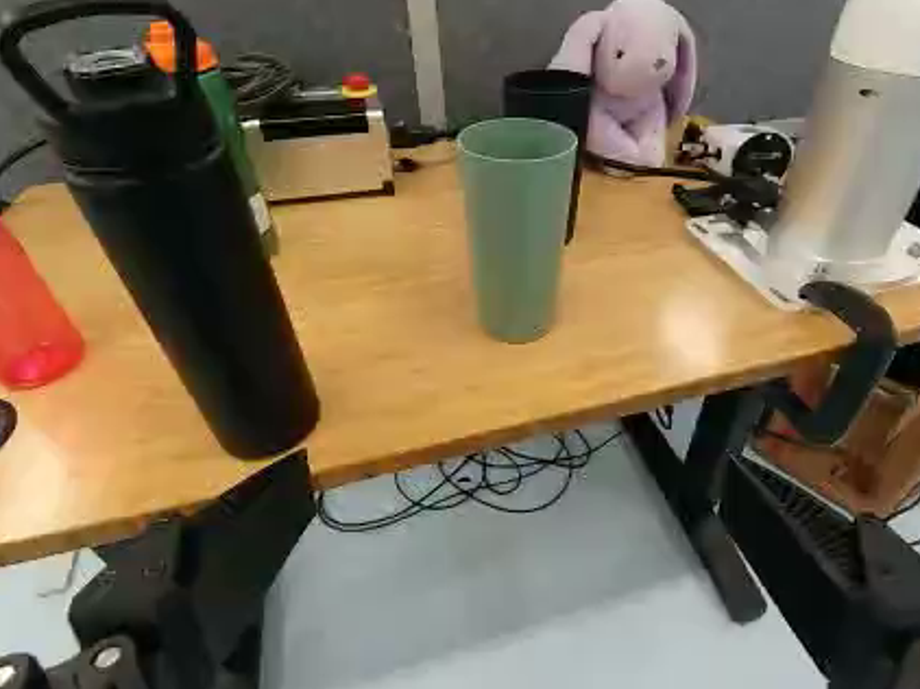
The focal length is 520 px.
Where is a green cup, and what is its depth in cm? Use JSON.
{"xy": [530, 177], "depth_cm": 34.9}
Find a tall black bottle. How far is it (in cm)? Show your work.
Position in the image: (147, 166)
Edge pixels: (108, 253), (239, 184)
Apparent size = √((239 − 108)² + (253 − 184)²) = 148 px
Real size ≈ 6.7 cm
Depth = focal length × real size / apparent size = 520 × 6.7 / 148 = 23.5 cm
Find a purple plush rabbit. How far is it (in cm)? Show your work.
Position in the image: (633, 46)
Edge pixels: (603, 12), (664, 144)
Apparent size = √((664 − 603)² + (144 − 12)²) = 145 px
Real size ≈ 18.9 cm
Depth = focal length × real size / apparent size = 520 × 18.9 / 145 = 67.8 cm
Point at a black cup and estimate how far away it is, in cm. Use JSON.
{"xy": [535, 94], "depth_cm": 46.6}
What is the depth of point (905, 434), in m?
0.98
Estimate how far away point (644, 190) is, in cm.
69.4
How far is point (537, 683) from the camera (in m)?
0.86
